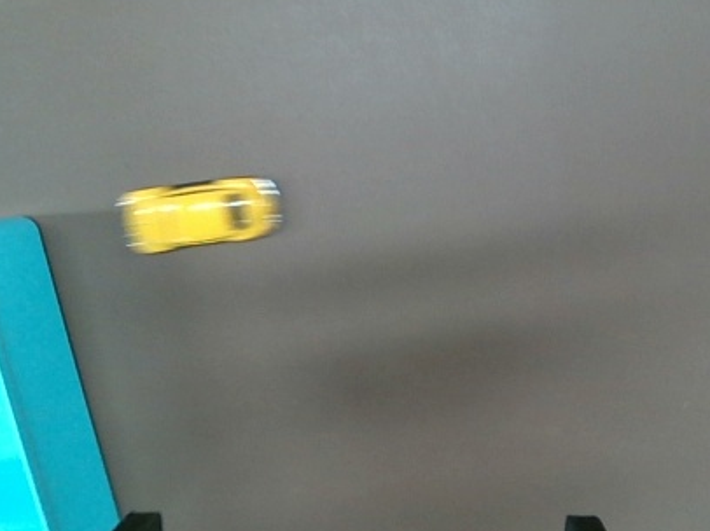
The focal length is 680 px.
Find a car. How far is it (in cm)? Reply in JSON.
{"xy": [198, 212], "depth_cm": 48.8}
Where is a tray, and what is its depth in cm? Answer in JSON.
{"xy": [56, 371], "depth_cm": 50.4}
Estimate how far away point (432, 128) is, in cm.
49.4
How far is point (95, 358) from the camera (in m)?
0.537
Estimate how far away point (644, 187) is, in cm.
50.0
